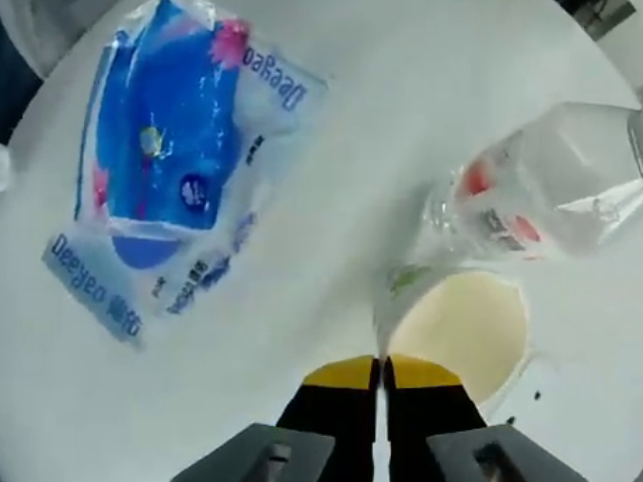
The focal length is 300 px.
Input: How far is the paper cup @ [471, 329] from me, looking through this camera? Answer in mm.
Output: 107 millimeters.
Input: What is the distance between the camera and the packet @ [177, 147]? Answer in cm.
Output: 14.7 centimeters.
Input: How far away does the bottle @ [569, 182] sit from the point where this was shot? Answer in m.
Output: 0.068 meters.
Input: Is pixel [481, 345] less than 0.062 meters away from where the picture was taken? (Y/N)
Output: N.
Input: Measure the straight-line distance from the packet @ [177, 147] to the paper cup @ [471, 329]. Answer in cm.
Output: 17.3 centimeters.
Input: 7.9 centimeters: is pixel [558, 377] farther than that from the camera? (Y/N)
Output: Y.
